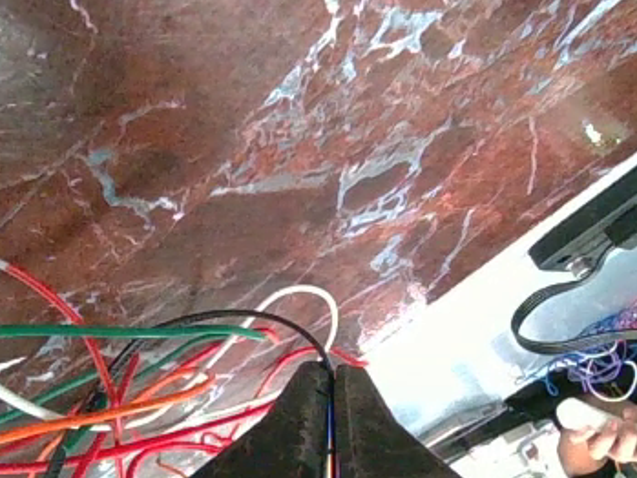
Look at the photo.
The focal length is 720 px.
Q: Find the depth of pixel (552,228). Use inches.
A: About 12.0in.
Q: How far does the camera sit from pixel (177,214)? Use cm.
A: About 15.3cm.
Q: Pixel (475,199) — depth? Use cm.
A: About 23.0cm.
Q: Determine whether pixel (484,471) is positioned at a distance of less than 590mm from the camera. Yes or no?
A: No.
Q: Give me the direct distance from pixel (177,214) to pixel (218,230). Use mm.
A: About 16mm.
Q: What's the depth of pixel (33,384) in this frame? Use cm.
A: About 18.8cm.
